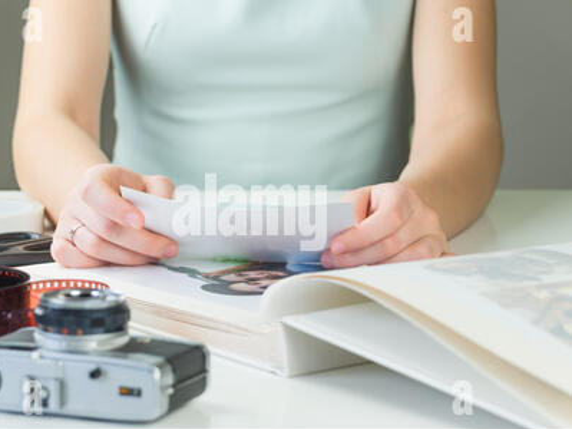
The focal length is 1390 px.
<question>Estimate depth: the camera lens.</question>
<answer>69.8 centimetres.</answer>
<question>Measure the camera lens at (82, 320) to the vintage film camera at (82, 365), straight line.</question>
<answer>2.2 centimetres.</answer>
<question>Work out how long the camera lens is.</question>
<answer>4.7 centimetres.</answer>
